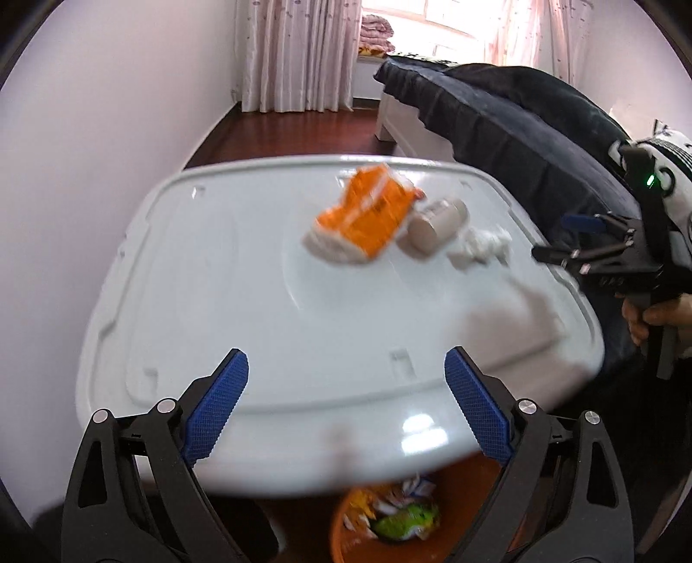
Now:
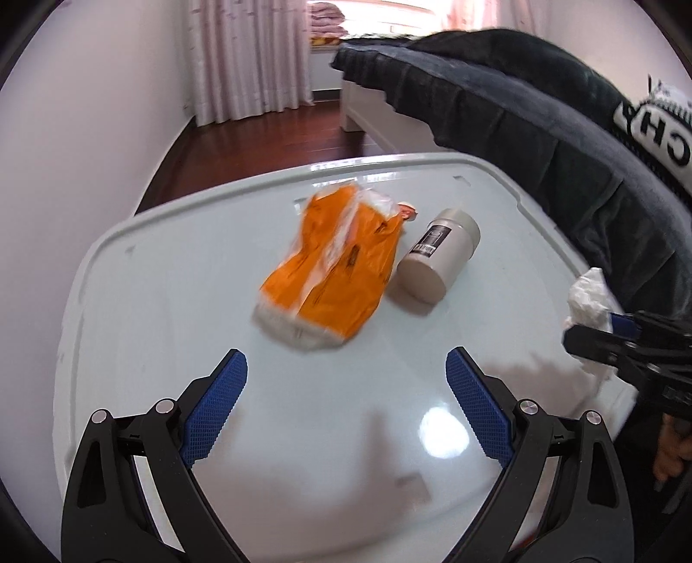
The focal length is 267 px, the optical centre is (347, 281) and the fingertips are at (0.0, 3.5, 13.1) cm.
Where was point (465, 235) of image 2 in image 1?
[457, 213]
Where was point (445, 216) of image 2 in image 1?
[446, 199]
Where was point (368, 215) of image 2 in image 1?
[394, 186]
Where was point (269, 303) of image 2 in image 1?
[319, 228]
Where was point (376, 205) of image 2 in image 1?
[400, 182]
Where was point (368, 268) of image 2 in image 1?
[390, 215]
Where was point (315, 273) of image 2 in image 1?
[355, 212]
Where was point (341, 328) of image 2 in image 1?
[367, 249]
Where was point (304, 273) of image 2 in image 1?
[346, 212]
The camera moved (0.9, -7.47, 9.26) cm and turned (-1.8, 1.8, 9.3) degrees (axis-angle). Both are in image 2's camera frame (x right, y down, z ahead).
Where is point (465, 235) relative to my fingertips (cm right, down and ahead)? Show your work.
Same point in image 1: (457, 213)
Lens distortion: too large to triangulate
Estimated depth: about 20.7 cm
Right of the camera: about 9.9 cm
Down from the camera: about -3.8 cm
From the fingertips = (right, down, depth) - fingertips = (9.9, -3.8, 20.7) - (0.0, 3.5, 13.1) = (9.9, -7.3, 7.6) cm
Would closing now pinch that exact spot? no
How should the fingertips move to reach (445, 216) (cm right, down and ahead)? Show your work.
Same point in image 1: (446, 199)
Lens distortion: too large to triangulate
Estimated depth: about 21.9 cm
Right of the camera: about 8.6 cm
Down from the camera: about -5.7 cm
From the fingertips = (right, down, depth) - fingertips = (8.6, -5.7, 21.9) - (0.0, 3.5, 13.1) = (8.6, -9.2, 8.8) cm
Would closing now pinch that exact spot? no
